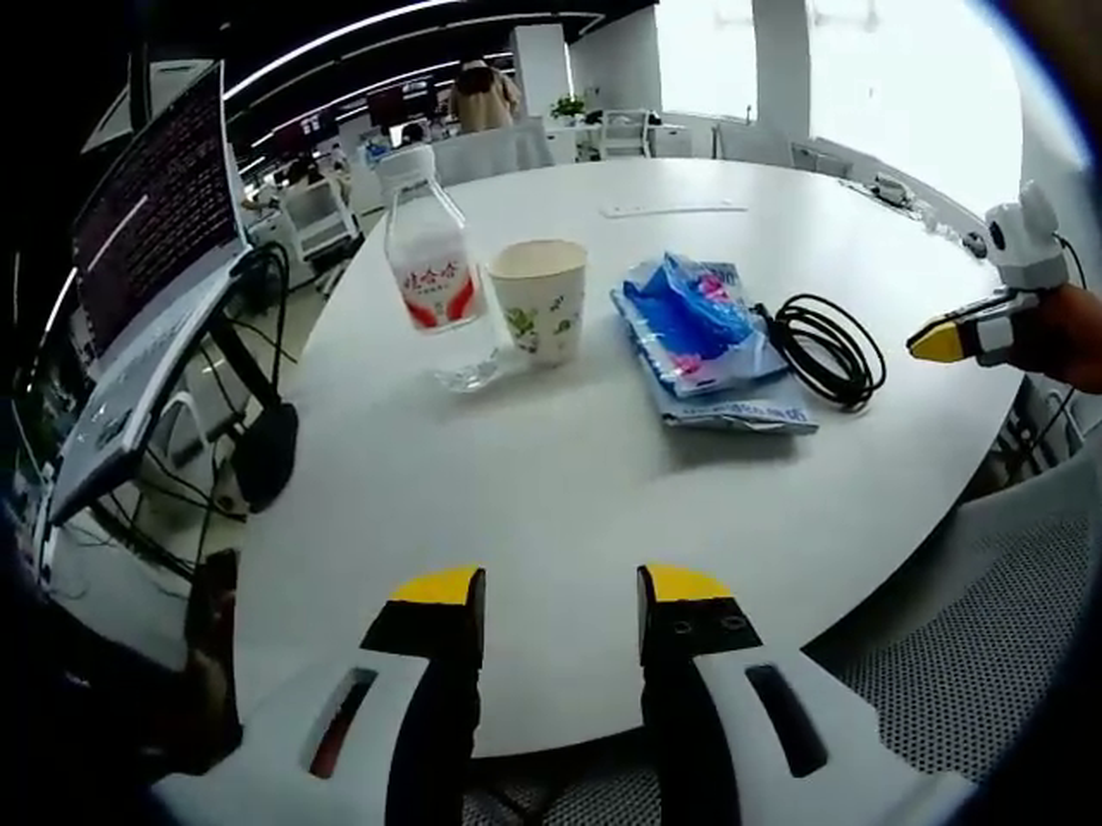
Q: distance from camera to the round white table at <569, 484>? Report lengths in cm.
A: 20.8 centimeters, roughly.
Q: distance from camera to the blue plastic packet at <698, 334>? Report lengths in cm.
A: 25.0 centimeters, roughly.
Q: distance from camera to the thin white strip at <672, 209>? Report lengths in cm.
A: 53.9 centimeters, roughly.
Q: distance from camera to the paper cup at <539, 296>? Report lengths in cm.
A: 22.8 centimeters, roughly.
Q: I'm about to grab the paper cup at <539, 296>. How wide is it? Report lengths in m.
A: I'd say 0.058 meters.
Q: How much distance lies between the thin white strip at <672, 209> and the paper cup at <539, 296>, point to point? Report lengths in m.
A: Estimated: 0.463 meters.
